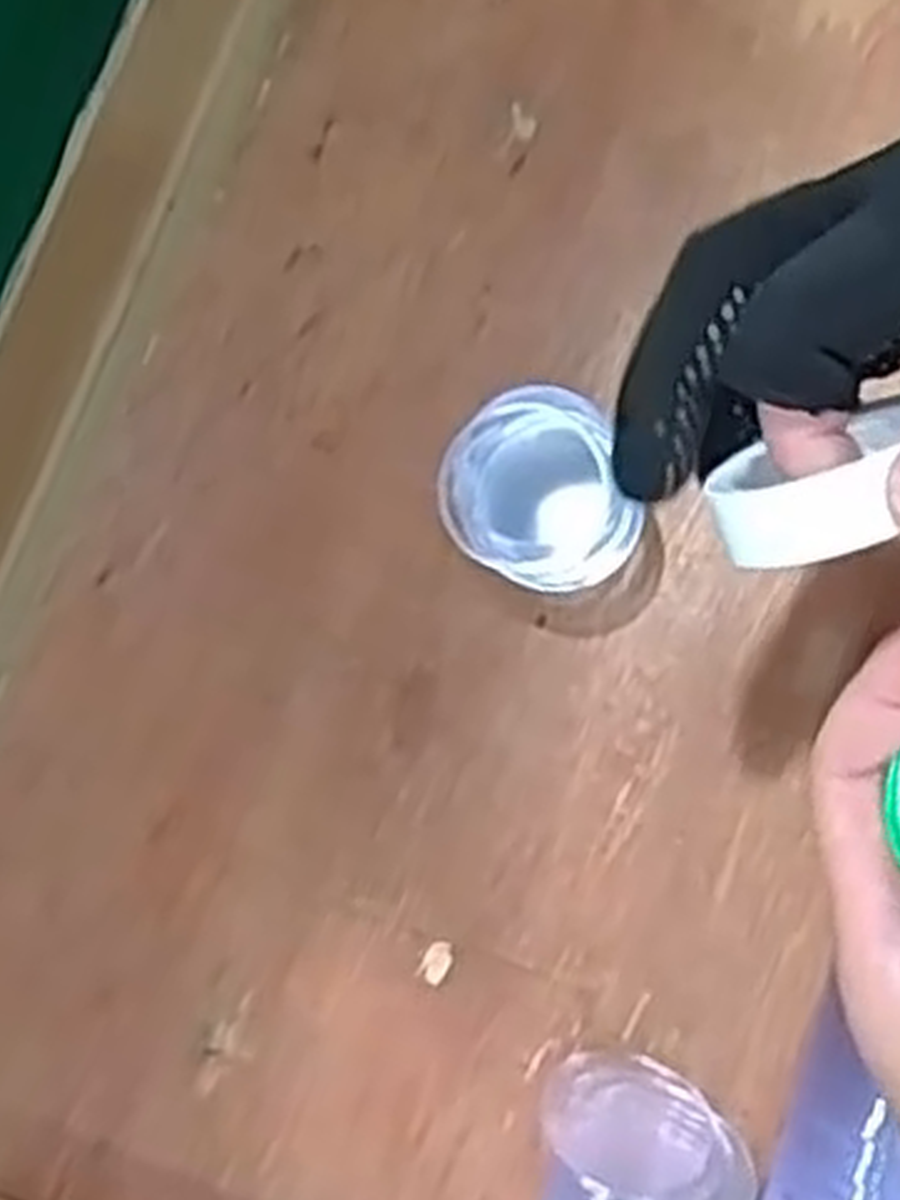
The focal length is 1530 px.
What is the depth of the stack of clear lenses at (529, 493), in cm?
41.9
